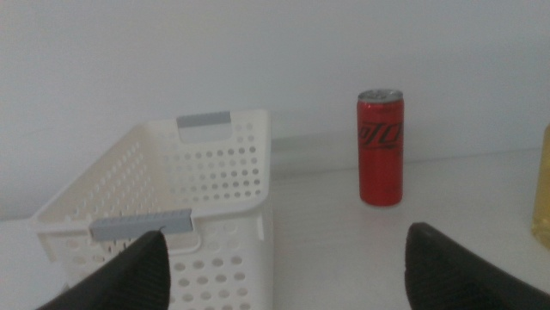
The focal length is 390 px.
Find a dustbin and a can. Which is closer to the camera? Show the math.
Dustbin: at (216, 173), depth ≈ 54.4 cm
Can: at (380, 146), depth ≈ 46.6 cm
Compare the depths: 46.6 < 54.4
Closer to the camera: can
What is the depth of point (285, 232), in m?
0.493
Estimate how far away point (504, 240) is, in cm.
42.5
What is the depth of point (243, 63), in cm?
57.3
